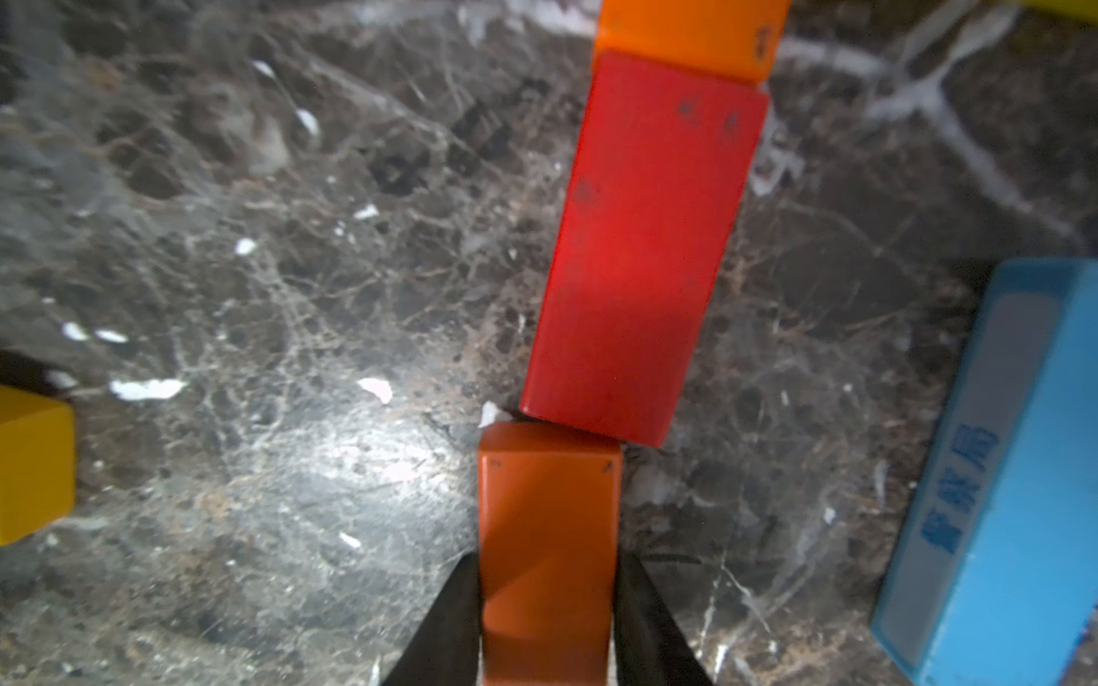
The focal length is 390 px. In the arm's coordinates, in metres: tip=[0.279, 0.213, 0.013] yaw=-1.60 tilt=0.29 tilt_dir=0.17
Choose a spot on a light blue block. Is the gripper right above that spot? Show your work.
Light blue block: at (999, 476)
Spot straight below the gripper: (546, 572)
Gap right in the picture ≈ 0.088 m
Gap up in the picture ≈ 0.033 m
Picture right, in the arm's axes = (cos(yaw), sin(yaw)) = (cos(-1.60), sin(-1.60)) = (-0.029, -1.000)
Picture up, in the arm's axes = (-sin(yaw), cos(yaw)) = (1.000, -0.029)
Move = gap right × picture right + gap up × picture up = 0.088 × (-0.029, -1.000) + 0.033 × (1.000, -0.029) = (0.030, -0.089) m
Target = tip + move = (0.279, 0.213) + (0.030, -0.089) = (0.309, 0.124) m
Length of the move = √(0.030² + (-0.089)²) = 0.094 m
Lined up (within 0.02 m)? 0.094 ≥ 0.02, so no
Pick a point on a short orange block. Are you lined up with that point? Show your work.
Short orange block: at (547, 522)
Spot straight below the gripper: (546, 572)
Gap right in the picture ≈ 0.001 m
Gap up in the picture ≈ 0.020 m
Picture right, in the arm's axes = (cos(yaw), sin(yaw)) = (cos(-1.60), sin(-1.60)) = (-0.029, -1.000)
Picture up, in the arm's axes = (-sin(yaw), cos(yaw)) = (1.000, -0.029)
Move = gap right × picture right + gap up × picture up = 0.001 × (-0.029, -1.000) + 0.020 × (1.000, -0.029) = (0.020, -0.002) m
Target = tip + move = (0.279, 0.213) + (0.020, -0.002) = (0.299, 0.211) m
Length of the move = √(0.020² + (-0.002)²) = 0.02010 m
Lined up (within 0.02 m)? 0.02010 ≥ 0.02, so no
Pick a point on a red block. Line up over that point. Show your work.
Red block: at (642, 250)
Spot straight below the gripper: (546, 572)
Gap right in the picture ≈ 0.017 m
Gap up in the picture ≈ 0.072 m
Picture right, in the arm's axes = (cos(yaw), sin(yaw)) = (cos(-1.60), sin(-1.60)) = (-0.029, -1.000)
Picture up, in the arm's axes = (-sin(yaw), cos(yaw)) = (1.000, -0.029)
Move = gap right × picture right + gap up × picture up = 0.017 × (-0.029, -1.000) + 0.072 × (1.000, -0.029) = (0.072, -0.019) m
Target = tip + move = (0.279, 0.213) + (0.072, -0.019) = (0.351, 0.194) m
Length of the move = √(0.072² + (-0.019)²) = 0.074 m
Lined up already (within 0.02 m)? 0.074 ≥ 0.02, so no
